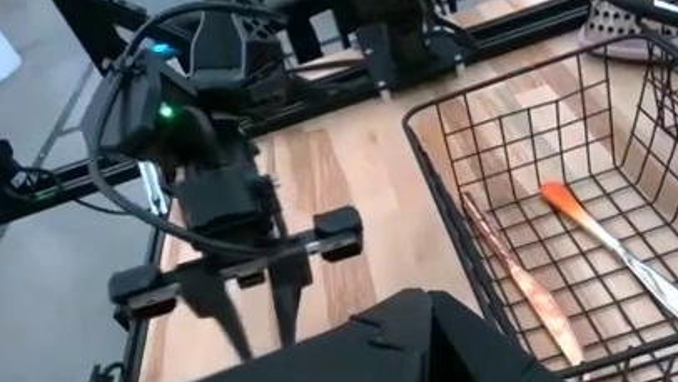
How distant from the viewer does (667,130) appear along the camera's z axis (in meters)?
0.52

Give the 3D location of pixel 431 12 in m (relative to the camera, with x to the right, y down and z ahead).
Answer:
(0.124, -0.237, 0.728)

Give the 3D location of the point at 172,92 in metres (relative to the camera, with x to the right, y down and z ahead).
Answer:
(-0.116, -0.069, 0.395)

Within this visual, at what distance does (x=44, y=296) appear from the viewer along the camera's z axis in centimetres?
212.5

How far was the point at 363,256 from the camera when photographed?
531mm

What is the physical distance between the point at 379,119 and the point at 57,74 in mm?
3880

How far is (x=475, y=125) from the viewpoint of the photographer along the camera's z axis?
2.088 ft

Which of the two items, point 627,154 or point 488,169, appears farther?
point 488,169

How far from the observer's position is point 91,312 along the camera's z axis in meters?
1.96

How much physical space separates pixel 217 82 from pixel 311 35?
26.25 inches

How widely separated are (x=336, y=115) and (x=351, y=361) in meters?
0.70

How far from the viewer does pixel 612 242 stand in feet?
1.45

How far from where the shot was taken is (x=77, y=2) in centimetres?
64.4

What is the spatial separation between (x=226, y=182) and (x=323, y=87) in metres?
0.43

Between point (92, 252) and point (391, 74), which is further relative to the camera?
point (92, 252)

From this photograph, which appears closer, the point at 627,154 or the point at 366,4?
the point at 627,154

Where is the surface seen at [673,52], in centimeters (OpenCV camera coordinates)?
(26.4, -10.9, 41.4)

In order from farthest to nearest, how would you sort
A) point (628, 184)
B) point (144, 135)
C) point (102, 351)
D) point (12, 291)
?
point (12, 291) > point (102, 351) > point (628, 184) > point (144, 135)

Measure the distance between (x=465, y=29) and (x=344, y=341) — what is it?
788 mm

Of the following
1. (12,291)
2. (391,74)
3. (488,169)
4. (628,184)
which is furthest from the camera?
(12,291)

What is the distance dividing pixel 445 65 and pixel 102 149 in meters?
0.48

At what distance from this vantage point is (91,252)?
225.9 centimetres

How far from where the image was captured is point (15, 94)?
12.815 feet
